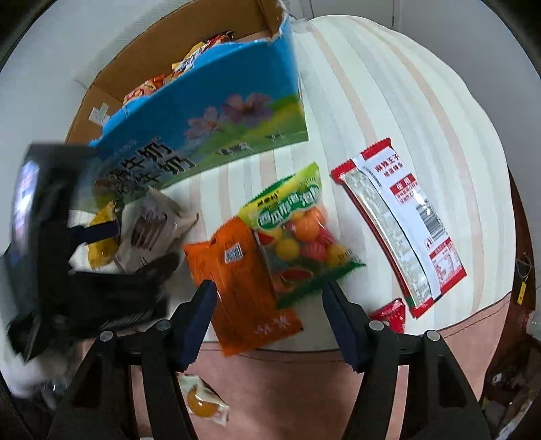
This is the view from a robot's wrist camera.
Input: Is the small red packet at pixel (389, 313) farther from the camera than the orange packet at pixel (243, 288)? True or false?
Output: false
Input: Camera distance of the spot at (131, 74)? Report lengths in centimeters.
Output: 22.8 cm
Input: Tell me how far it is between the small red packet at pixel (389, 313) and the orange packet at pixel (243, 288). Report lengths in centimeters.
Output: 10.7 cm
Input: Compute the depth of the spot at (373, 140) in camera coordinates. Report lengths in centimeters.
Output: 13.5 cm
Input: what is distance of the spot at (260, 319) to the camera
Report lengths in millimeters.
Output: 147 mm
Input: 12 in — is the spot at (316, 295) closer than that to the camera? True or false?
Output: true
